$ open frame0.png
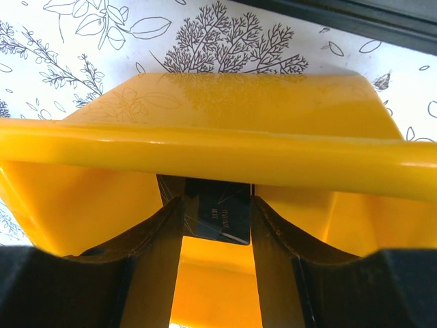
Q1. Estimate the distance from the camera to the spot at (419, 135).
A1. About 11.5 centimeters.

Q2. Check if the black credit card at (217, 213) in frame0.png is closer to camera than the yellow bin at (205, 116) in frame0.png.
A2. No.

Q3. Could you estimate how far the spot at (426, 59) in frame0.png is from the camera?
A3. About 9.9 centimeters.

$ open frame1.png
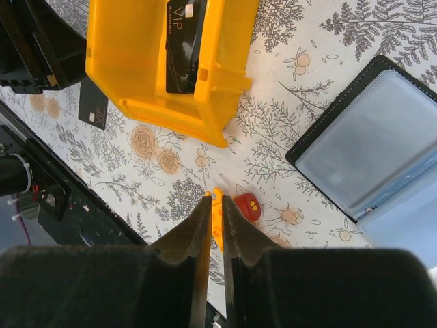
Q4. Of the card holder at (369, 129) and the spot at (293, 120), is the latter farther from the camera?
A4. Yes.

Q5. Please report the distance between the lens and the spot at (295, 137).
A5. About 23.1 centimeters.

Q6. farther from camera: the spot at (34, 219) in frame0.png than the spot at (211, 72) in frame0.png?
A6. No.

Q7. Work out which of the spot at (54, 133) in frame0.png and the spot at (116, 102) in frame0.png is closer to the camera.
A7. The spot at (54, 133) in frame0.png.

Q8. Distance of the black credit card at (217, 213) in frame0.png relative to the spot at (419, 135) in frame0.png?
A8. About 10.4 centimeters.

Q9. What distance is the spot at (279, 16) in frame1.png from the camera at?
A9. About 21.8 centimeters.

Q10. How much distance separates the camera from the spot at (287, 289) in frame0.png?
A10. About 7.0 centimeters.

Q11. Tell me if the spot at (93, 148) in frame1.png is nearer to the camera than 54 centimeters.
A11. Yes.

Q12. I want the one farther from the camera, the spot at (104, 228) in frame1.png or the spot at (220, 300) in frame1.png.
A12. The spot at (104, 228) in frame1.png.

